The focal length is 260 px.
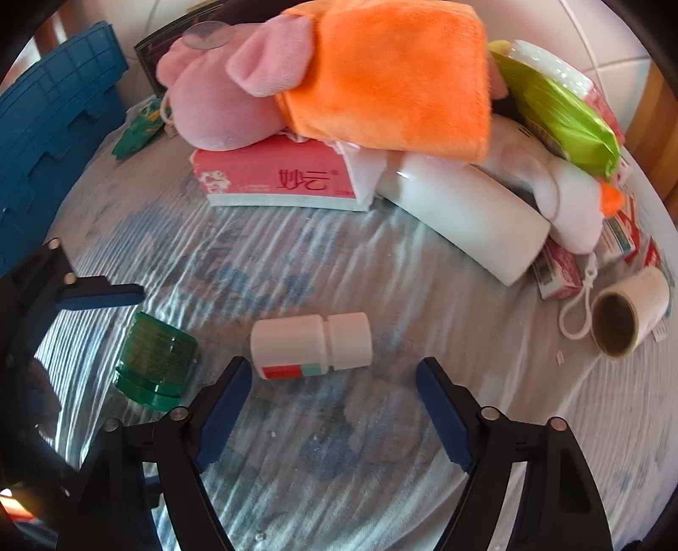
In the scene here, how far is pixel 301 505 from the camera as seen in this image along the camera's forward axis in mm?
94

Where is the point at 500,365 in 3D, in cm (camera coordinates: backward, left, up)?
(-11.2, -8.7, -4.0)

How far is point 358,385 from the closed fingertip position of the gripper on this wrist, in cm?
1.8

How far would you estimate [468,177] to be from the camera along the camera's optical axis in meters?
0.115

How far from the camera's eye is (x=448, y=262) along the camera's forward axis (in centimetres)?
14.0

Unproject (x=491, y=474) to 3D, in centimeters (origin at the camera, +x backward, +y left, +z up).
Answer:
(-4.5, -4.0, -4.7)

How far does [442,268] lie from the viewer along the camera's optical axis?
139 millimetres

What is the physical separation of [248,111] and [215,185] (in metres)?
0.070

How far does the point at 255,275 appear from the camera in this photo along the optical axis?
150 mm

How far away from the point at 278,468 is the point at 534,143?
0.218m

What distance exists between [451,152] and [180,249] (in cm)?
18.0

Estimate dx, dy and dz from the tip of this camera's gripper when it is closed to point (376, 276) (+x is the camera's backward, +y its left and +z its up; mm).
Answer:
(-12, -22, 43)

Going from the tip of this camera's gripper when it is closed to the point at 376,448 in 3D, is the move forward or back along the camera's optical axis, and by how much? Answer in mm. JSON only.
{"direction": "back", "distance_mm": 25}

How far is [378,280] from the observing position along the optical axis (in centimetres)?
14.0

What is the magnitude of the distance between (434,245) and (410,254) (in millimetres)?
16

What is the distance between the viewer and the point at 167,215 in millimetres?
187

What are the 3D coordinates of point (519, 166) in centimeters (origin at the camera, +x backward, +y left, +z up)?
(-10.1, -9.8, 6.5)

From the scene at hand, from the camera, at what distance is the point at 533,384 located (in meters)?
0.104

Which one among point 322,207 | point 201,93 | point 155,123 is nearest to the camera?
point 201,93

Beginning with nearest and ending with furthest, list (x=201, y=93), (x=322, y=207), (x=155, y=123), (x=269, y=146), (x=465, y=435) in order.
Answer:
(x=465, y=435), (x=201, y=93), (x=269, y=146), (x=322, y=207), (x=155, y=123)

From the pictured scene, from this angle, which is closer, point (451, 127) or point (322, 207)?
point (451, 127)

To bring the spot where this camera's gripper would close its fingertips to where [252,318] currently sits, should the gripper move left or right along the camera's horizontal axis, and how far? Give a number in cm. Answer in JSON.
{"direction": "left", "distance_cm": 4.6}

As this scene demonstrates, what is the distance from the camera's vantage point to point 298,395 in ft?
0.389

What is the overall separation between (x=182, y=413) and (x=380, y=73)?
139 millimetres

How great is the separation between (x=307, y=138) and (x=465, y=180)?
0.286 feet

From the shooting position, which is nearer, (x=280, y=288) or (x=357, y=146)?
(x=357, y=146)

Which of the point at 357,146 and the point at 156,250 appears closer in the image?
the point at 357,146
